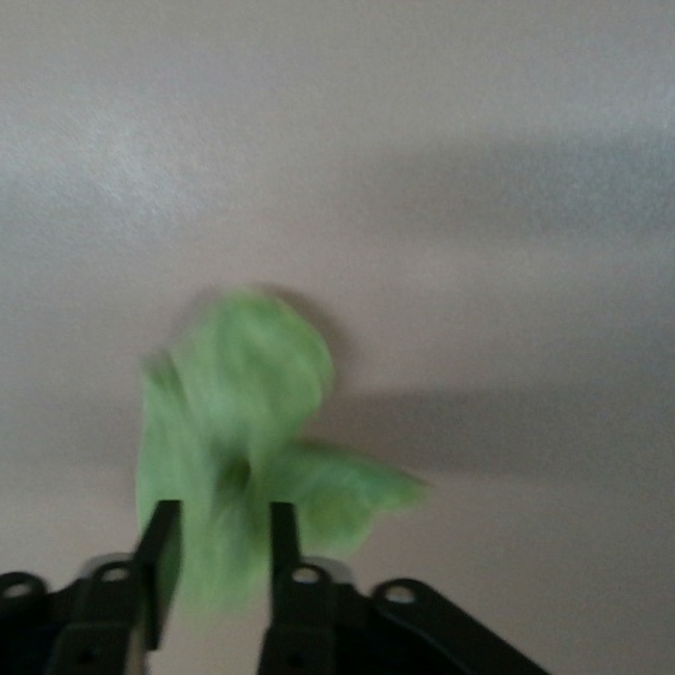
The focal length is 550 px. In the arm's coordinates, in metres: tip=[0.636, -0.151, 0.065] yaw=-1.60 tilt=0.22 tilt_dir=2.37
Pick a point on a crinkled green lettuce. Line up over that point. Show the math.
Crinkled green lettuce: pixel (238, 408)
Spot straight below the gripper: (248, 475)
Error right in the picture ≈ -0.004 m
Error up in the picture ≈ 0.026 m
Picture right, in the arm's axes = (cos(yaw), sin(yaw)) = (cos(-1.60), sin(-1.60)) = (-0.029, -1.000)
Picture up, in the arm's axes = (-sin(yaw), cos(yaw)) = (1.000, -0.029)
Move = error right × picture right + error up × picture up = -0.004 × (-0.029, -1.000) + 0.026 × (1.000, -0.029) = (0.026, 0.003) m
Goal = tip + move = (0.636, -0.151) + (0.026, 0.003) = (0.662, -0.148) m
Length of the move = √(0.026² + 0.003²) = 0.026 m
Lined up before the move (within 0.02 m)? 0.026 ≥ 0.02, so no
